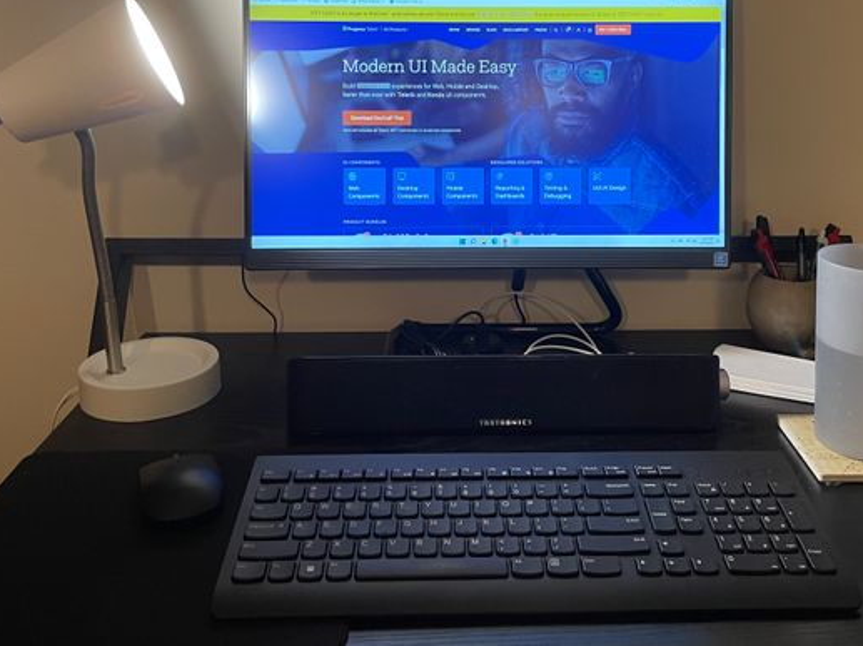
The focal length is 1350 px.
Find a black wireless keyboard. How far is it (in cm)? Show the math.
Pixel: (529, 536)
Edges: (234, 536), (830, 546)
Size in the image = √((830 − 234)² + (546 − 536)²) = 596 px
Real size ≈ 45.4 cm
Distance = focal length × real size ÷ size in the image = 1350 × 45.4 ÷ 596 = 102.8 cm
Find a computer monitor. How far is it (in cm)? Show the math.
Pixel: (488, 114)
Edges: (247, 114), (728, 117)
Size in the image = √((728 − 247)² + (117 − 114)²) = 481 px
Real size ≈ 46.7 cm
Distance = focal length × real size ÷ size in the image = 1350 × 46.7 ÷ 481 = 131.1 cm
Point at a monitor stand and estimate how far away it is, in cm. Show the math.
Pixel: (504, 331)
Edges: (388, 346), (623, 311)
Size in the image = √((623 − 388)² + (346 − 311)²) = 238 px
Real size ≈ 24.5 cm
Distance = focal length × real size ÷ size in the image = 1350 × 24.5 ÷ 238 = 139.0 cm
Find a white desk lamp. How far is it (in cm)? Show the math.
Pixel: (80, 104)
Edges: (77, 27), (151, 418)
Size in the image = √((151 − 77)² + (418 − 27)²) = 398 px
Real size ≈ 34.9 cm
Distance = focal length × real size ÷ size in the image = 1350 × 34.9 ÷ 398 = 118.4 cm
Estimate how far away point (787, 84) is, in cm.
140.9
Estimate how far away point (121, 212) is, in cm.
142.2
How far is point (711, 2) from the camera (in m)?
1.307
